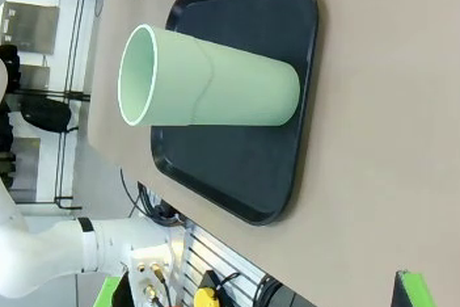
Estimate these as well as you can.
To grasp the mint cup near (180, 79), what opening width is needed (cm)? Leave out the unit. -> 7.2
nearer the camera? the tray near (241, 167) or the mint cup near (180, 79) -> mint cup
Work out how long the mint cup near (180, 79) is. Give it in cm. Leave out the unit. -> 17.0
